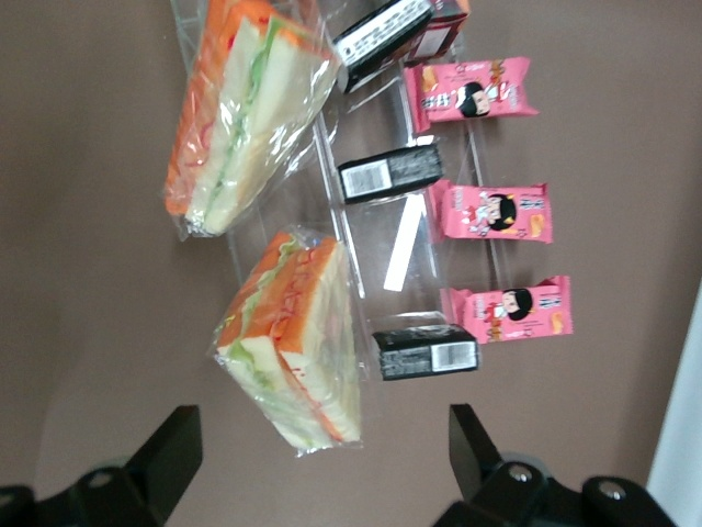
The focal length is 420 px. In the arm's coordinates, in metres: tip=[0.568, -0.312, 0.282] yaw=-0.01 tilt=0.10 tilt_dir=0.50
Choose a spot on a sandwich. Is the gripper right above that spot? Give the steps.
Sandwich: at (297, 351)
Going straight down, the gripper lands at: (327, 366)
Error right in the image ≈ -0.013 m
Error up in the image ≈ 0.014 m
Image right, in the arm's axes = (cos(yaw), sin(yaw)) = (cos(-0.01), sin(-0.01)) = (1.000, -0.010)
Image up, in the arm's axes = (-sin(yaw), cos(yaw)) = (0.010, 1.000)
Move = error right · image right + error up · image up = -0.013 · (1.000, -0.010) + 0.014 · (0.010, 1.000) = (-0.013, 0.014) m
Target = tip + move = (0.568, -0.312) + (-0.013, 0.014) = (0.555, -0.298) m
Distance to move = √((-0.013)² + 0.014²) = 0.019 m
Lined up (within 0.02 m)? 0.019 < 0.02, so yes
